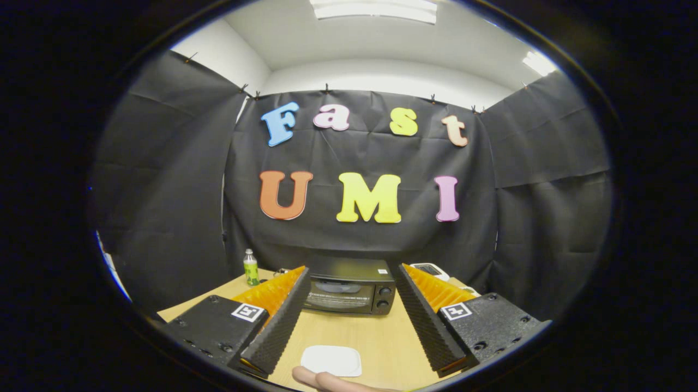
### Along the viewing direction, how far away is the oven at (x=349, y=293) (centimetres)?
48.4

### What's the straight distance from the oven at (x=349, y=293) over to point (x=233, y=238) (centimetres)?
81.6

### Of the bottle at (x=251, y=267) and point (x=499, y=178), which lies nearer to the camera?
bottle at (x=251, y=267)

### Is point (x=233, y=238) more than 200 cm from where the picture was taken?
no

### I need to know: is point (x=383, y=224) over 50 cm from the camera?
yes

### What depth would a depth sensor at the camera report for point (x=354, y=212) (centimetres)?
94.2

